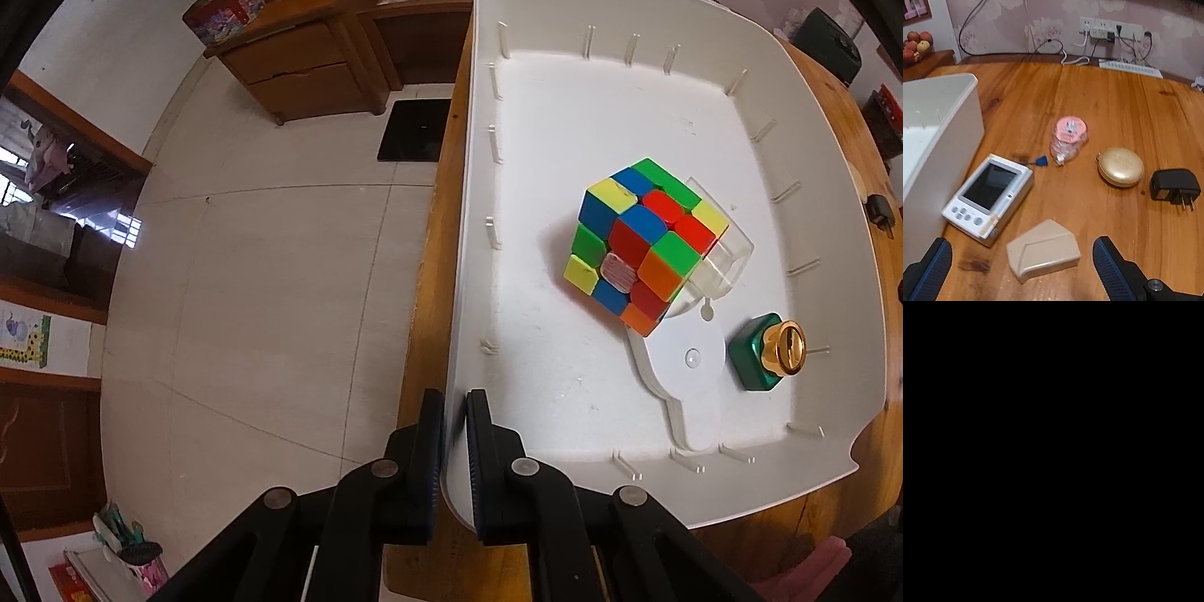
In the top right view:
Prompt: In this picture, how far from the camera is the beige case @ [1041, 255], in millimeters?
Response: 180 millimeters

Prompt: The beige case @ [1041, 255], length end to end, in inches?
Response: 2.4 inches

